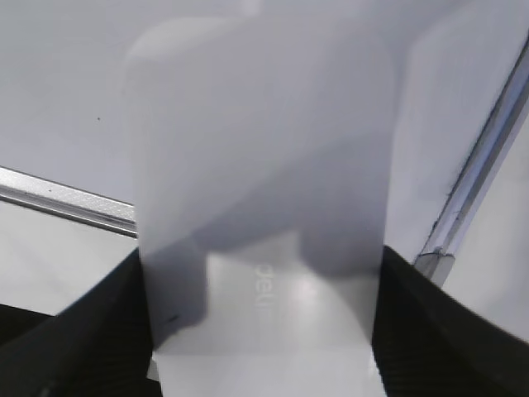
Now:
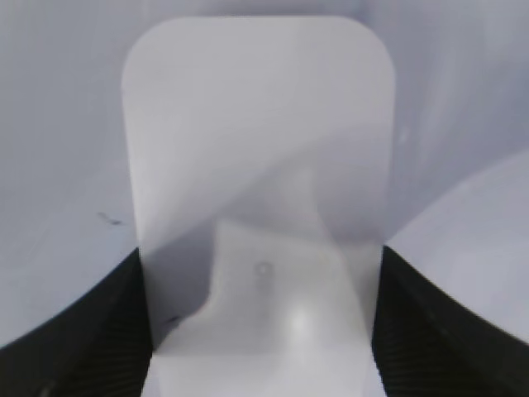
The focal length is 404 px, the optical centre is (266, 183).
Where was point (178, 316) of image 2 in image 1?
moved
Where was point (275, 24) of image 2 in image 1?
out of view
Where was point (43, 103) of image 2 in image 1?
out of view
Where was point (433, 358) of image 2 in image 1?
on the gripper
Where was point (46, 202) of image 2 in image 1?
out of view
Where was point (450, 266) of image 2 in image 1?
out of view
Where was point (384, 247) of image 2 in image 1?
on the gripper
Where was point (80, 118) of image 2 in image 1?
out of view
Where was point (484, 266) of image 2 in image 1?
out of view
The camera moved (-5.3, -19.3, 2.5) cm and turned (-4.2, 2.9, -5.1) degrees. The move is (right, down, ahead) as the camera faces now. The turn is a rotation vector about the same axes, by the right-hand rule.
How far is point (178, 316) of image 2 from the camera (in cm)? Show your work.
Same point in image 1: it moved, so can't triangulate
Depth by eye: about 11.0 cm
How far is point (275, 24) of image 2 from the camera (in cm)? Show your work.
Same point in image 1: out of view, so can't triangulate
Depth by eye: about 9.3 cm
